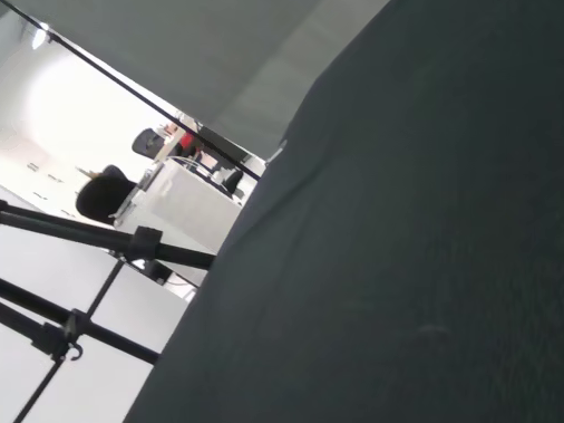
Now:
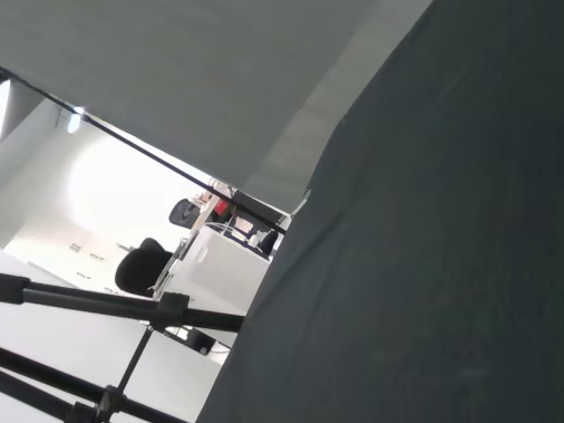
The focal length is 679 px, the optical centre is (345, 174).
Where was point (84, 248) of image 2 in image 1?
[42, 168]
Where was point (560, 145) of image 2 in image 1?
[526, 140]
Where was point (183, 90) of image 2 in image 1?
[159, 22]
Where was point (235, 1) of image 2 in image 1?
out of view
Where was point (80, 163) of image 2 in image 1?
[43, 82]
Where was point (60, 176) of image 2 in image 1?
[22, 93]
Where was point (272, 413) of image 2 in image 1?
[243, 347]
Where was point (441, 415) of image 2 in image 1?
[402, 361]
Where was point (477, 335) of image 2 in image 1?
[439, 297]
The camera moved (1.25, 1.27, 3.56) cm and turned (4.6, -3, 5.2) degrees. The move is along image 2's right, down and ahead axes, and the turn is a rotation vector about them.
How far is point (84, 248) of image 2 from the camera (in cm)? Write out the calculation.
Match in image 1: (42, 168)
Lens distortion: small
With the camera's turn undone = (42, 168) rotated by (-4.6, 3, -5.2) degrees = (86, 248)
Parallax in x = 86 - 84 = 2 px, too small to triangulate
Depth by eye ≈ 838.0 cm
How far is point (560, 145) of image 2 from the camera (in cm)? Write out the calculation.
Match in image 1: (526, 140)
Lens distortion: small
With the camera's turn undone = (526, 140) rotated by (-4.6, 3, -5.2) degrees = (563, 176)
Parallax in y = 176 - 145 = 31 px
Pixels from centre = 176 - 174 = 2 px
Depth = (focal length × move down - pixels from centre × move ahead) / parallax = (679 × 1.27 - 2 × 3.56) / 31 = (862.33 - 7.12) / 31 = 855.21 / 31 = 27.6 cm
